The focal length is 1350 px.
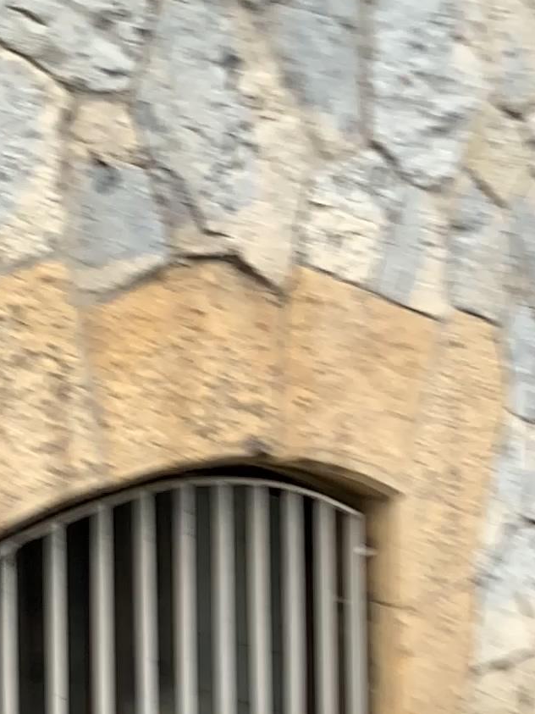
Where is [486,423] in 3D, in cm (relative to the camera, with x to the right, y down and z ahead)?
(52, 16, 316)

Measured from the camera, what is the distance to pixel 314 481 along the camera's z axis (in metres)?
2.83

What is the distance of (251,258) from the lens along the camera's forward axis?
2604 mm

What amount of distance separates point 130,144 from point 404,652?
1.39m

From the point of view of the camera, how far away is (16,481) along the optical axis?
7.21ft

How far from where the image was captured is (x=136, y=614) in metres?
2.64

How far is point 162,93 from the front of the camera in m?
2.43

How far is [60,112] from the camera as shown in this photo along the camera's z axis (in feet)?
7.42

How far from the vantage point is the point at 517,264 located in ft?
10.9

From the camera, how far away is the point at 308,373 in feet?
8.94

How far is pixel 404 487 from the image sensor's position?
2.98m

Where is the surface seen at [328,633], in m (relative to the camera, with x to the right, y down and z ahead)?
(0.14, 0.64, 3.12)

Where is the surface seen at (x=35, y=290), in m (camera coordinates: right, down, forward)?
(-0.38, -0.11, 2.23)
